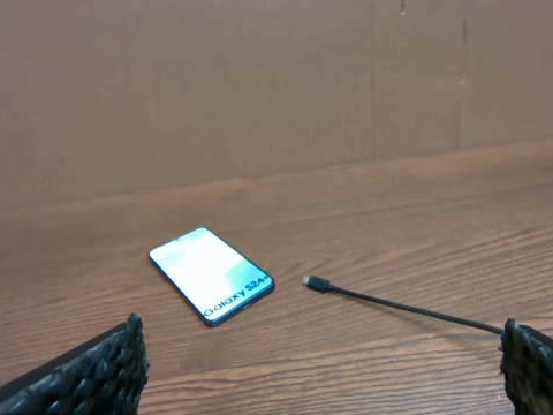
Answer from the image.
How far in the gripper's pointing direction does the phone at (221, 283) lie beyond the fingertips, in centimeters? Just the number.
23.2
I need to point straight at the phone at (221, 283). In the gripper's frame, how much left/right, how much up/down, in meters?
left: 0.104 / down: 0.159
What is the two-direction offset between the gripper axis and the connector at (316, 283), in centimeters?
left: 0.9 / down: 15.6
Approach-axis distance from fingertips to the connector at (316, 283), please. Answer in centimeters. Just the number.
22.8
